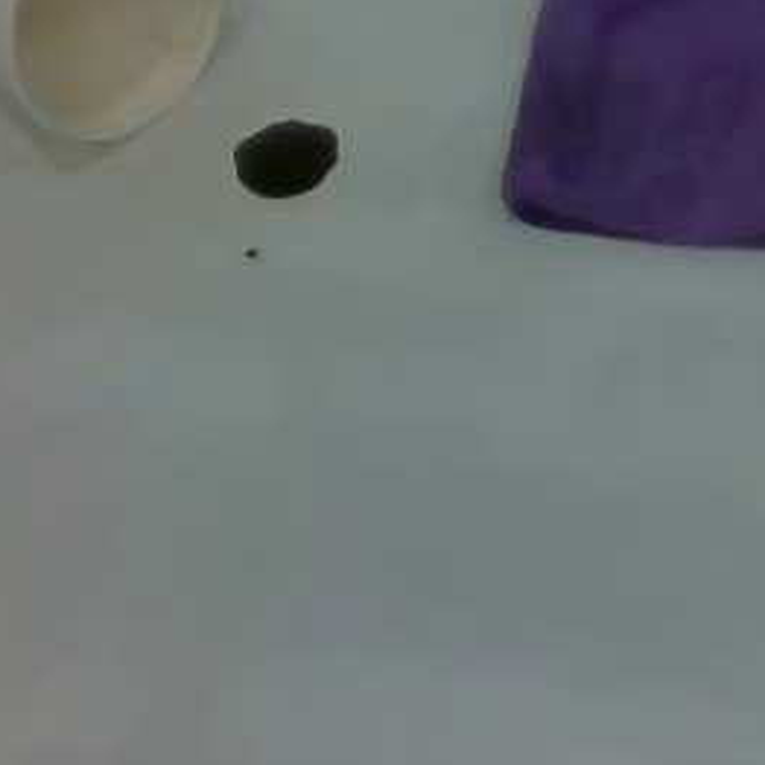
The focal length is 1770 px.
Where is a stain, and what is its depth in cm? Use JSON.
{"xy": [290, 156], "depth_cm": 61.0}
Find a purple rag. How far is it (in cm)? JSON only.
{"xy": [693, 97], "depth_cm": 59.9}
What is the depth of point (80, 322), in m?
0.579
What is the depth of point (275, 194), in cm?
60.1
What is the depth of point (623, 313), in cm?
56.5
